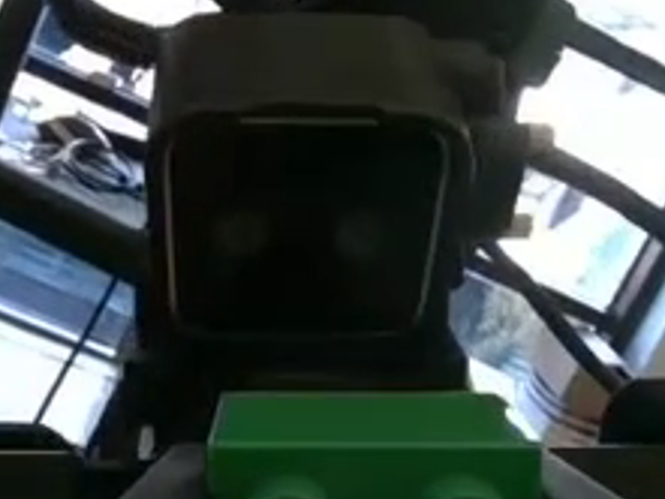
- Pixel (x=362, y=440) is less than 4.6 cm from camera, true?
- No.
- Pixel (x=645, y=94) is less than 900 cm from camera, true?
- Yes.
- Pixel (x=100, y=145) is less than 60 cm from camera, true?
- No.
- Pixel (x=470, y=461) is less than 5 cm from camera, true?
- No.
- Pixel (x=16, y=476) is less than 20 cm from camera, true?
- Yes.
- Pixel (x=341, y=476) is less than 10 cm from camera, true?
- Yes.
